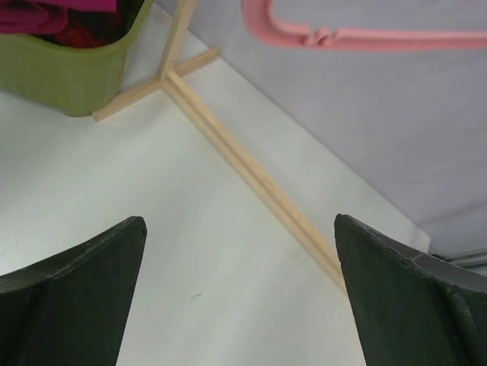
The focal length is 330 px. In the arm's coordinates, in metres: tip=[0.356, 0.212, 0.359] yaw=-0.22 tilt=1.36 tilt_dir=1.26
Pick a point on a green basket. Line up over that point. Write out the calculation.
Green basket: at (67, 78)
Going straight down, the gripper lands at: (135, 301)
Offset right in the picture ~ -0.126 m
Offset up in the picture ~ 0.225 m
Picture right, in the arm's axes = (cos(yaw), sin(yaw)) = (cos(-0.22), sin(-0.22)) = (0.976, -0.218)
Picture up, in the arm's axes = (-sin(yaw), cos(yaw)) = (0.218, 0.976)
Move = offset right * picture right + offset up * picture up = -0.126 * (0.976, -0.218) + 0.225 * (0.218, 0.976) = (-0.074, 0.247) m
Goal = tip + move = (0.356, 0.212) + (-0.074, 0.247) = (0.282, 0.459) m
Distance to move = sqrt((-0.074)**2 + 0.247**2) = 0.258 m
Lined up already (within 0.02 m)? 0.258 >= 0.02, so no
